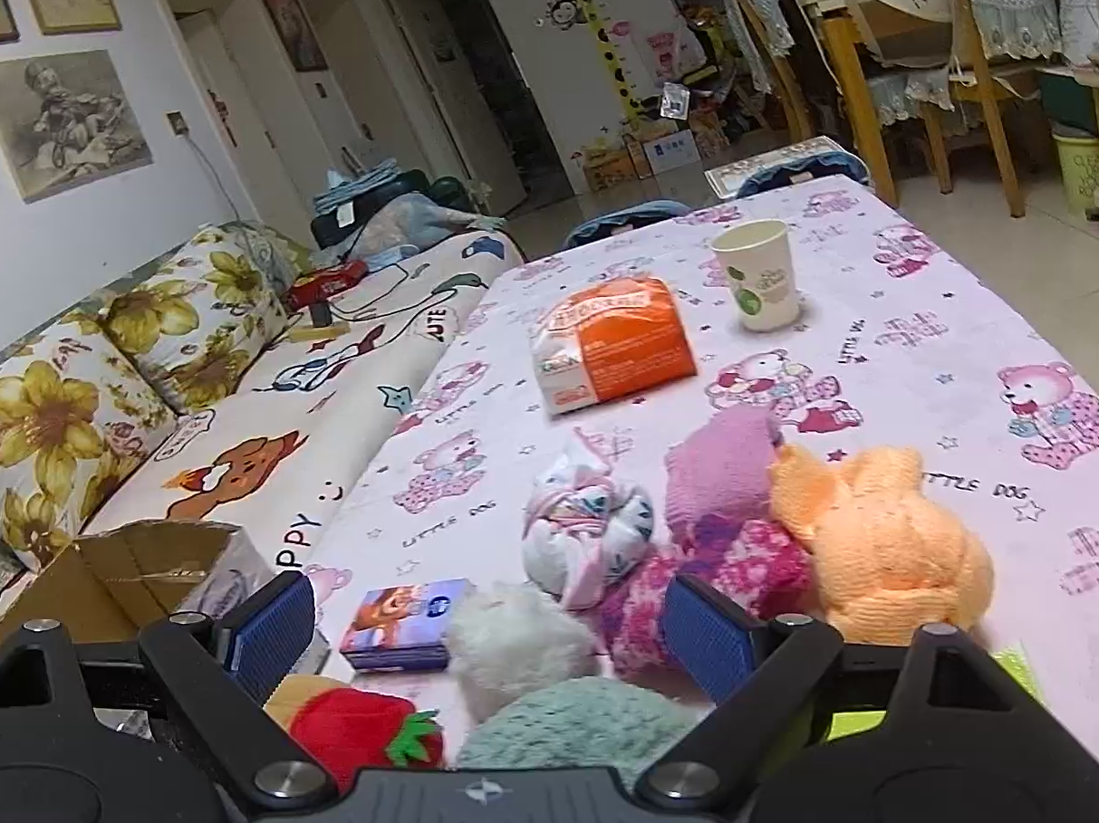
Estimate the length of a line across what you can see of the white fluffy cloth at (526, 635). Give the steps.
Physical size: about 5.5 cm
Edges: (450, 668), (572, 617)
Size in pixels = sqrt((572 - 450)^2 + (668 - 617)^2) = 132 px
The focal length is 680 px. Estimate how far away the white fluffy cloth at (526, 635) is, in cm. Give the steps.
Depth = focal length * physical size / size in pixels = 680 * 5.5 / 132 = 28.3 cm
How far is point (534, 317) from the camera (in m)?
0.758
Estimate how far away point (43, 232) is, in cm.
133.2
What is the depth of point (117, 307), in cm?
128.9
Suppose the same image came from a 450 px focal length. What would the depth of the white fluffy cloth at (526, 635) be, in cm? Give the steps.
Depth = focal length * physical size / size in pixels = 450 * 5.5 / 132 = 18.8 cm
